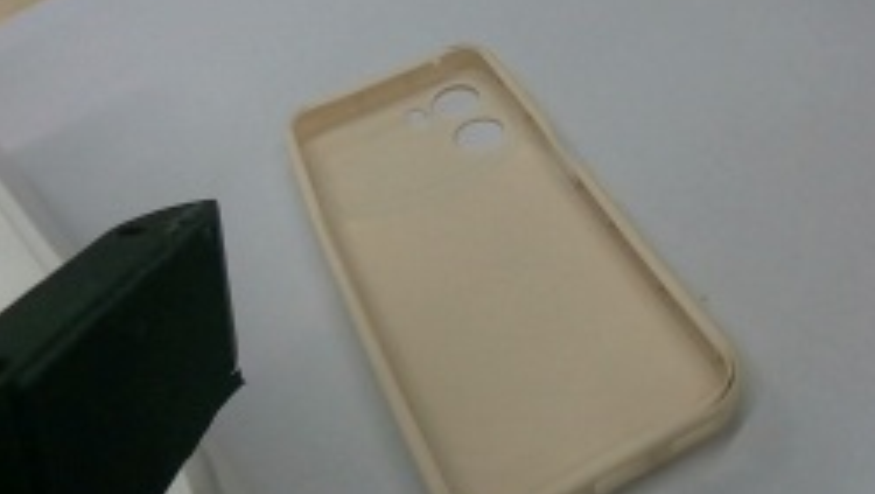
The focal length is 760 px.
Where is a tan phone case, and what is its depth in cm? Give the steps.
Pixel: (509, 282)
Edge pixels: (370, 348), (624, 221)
Size in the image = sqrt((624 - 370)^2 + (348 - 221)^2) = 284 px
Real size: about 8.2 cm
Distance = focal length * real size / size in the image = 760 * 8.2 / 284 = 21.9 cm
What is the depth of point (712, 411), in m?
0.185
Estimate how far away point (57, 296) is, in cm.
7.0
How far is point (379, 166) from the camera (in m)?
0.264
